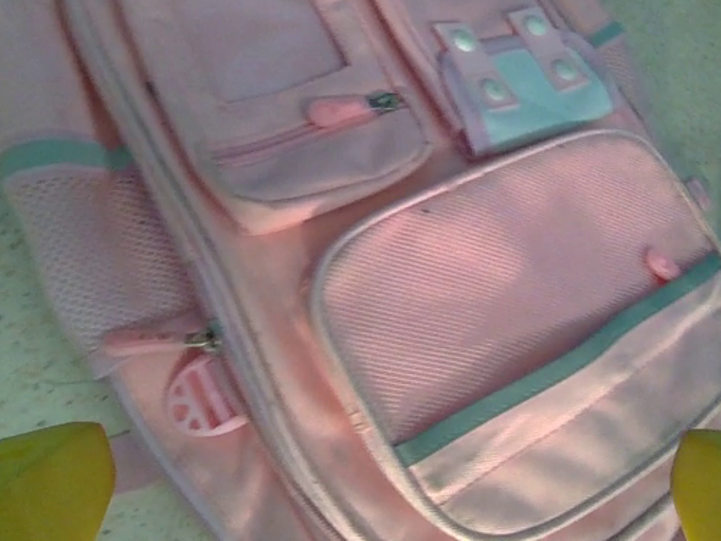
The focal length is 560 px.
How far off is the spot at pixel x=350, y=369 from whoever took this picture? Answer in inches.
8 in

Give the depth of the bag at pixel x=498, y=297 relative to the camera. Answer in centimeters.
24 cm

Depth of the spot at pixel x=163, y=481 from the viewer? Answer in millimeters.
255 mm

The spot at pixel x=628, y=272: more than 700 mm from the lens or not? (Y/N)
N

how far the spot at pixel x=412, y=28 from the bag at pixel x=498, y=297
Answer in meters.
0.15 m

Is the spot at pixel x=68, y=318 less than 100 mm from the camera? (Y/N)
N

